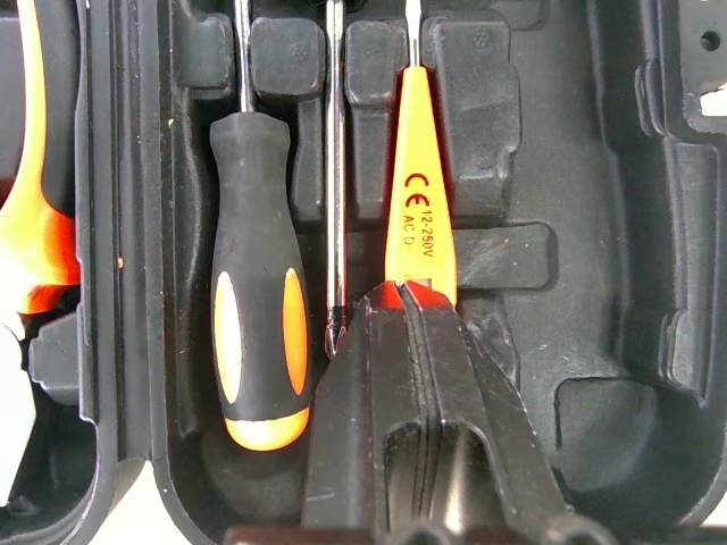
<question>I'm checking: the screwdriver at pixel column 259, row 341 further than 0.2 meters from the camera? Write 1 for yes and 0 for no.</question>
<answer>0</answer>
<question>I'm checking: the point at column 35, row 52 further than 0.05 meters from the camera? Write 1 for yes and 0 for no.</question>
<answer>1</answer>
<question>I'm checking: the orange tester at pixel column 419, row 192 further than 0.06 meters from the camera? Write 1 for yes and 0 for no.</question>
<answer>1</answer>
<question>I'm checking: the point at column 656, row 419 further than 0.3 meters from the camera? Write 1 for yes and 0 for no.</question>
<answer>0</answer>
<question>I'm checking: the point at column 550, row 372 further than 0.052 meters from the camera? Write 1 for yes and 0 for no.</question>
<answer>1</answer>
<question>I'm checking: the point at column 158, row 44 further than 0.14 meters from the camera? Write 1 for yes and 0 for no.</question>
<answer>0</answer>
